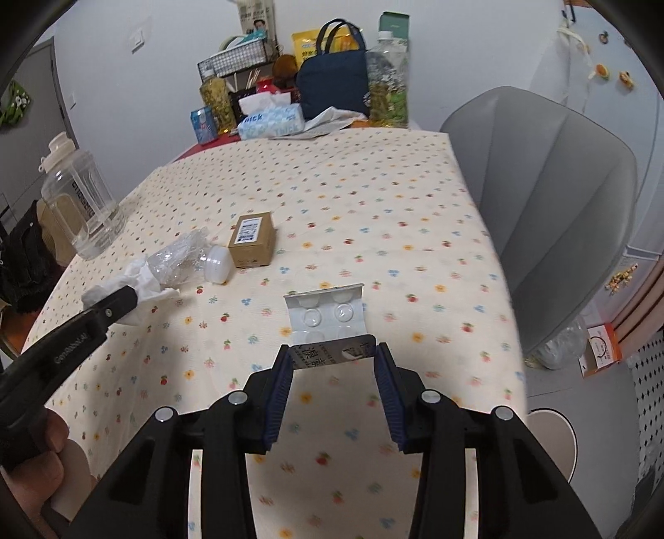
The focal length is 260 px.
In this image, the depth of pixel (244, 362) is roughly 159 mm.
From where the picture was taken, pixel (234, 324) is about 180 mm away.
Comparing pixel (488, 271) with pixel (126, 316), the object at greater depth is pixel (488, 271).
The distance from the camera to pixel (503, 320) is 157 mm.
